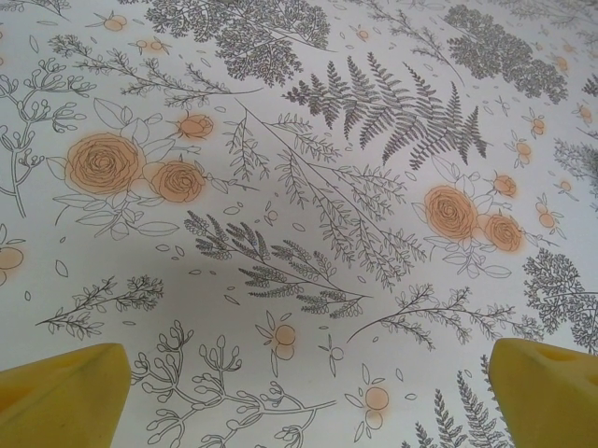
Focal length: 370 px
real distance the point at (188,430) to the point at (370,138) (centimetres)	20.3
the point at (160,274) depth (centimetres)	18.6
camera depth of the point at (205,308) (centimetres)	18.5
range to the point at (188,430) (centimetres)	16.3
